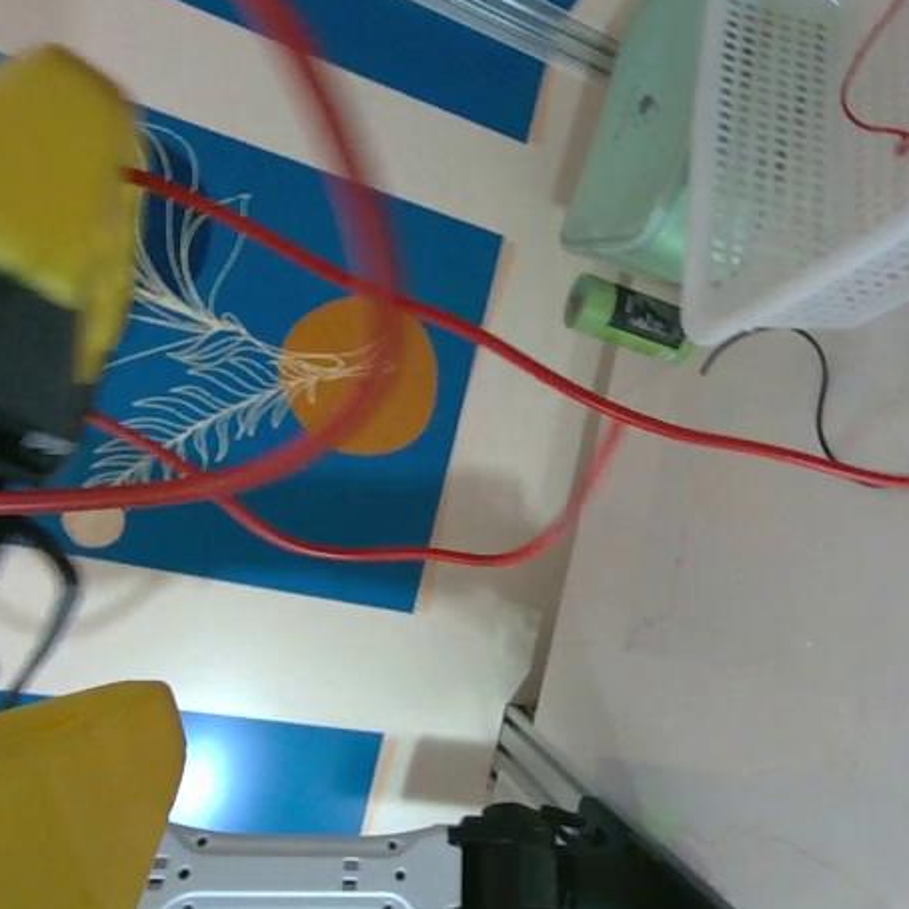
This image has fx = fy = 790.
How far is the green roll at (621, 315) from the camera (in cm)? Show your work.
Physical span ≈ 11.1 cm
Edges: (570, 297), (690, 341)
Apparent span = sqrt((690 - 570)^2 + (341 - 297)^2) = 128 px
Distance from the camera = focal length * physical span / apparent span = 790 * 11.1 / 128 = 68.5 cm
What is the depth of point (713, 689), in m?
0.54
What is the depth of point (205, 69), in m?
0.74
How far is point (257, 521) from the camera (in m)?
0.73
